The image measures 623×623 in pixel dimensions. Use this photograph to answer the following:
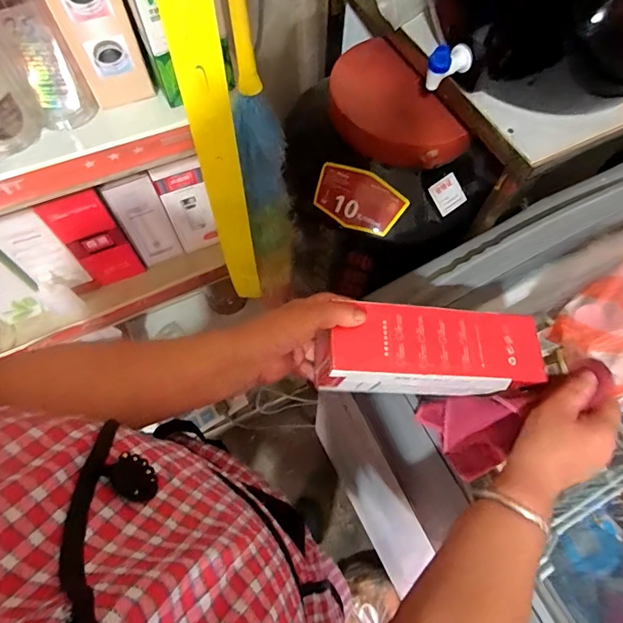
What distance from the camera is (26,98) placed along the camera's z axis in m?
0.478

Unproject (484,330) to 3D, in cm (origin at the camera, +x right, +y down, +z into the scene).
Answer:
(16.5, 1.7, 41.3)

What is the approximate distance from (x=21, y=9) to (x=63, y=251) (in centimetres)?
29.7

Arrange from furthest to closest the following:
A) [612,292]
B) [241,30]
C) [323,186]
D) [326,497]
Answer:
[326,497] → [323,186] → [612,292] → [241,30]

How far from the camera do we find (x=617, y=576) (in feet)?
2.265

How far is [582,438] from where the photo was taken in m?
0.360

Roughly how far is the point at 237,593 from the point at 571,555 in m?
0.604

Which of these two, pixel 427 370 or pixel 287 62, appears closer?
pixel 427 370

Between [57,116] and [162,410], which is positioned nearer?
[162,410]

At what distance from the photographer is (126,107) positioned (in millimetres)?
485

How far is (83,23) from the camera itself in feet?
1.314

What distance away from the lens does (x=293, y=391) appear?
1221 millimetres

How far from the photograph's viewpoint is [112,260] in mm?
675

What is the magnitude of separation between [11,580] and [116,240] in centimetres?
53.2

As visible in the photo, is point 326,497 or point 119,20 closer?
point 119,20

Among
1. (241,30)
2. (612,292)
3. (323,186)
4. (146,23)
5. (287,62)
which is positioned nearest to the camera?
(241,30)

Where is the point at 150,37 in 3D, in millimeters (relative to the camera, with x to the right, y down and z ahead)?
(-151, -260, 406)

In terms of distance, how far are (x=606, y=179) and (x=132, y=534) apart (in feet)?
2.059

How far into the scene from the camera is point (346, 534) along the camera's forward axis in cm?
120.6

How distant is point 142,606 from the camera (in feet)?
0.576

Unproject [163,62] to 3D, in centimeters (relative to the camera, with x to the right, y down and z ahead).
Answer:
(-14.7, -25.0, 43.2)

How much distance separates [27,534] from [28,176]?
36.1 centimetres

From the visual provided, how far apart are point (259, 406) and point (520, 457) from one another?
91.9cm
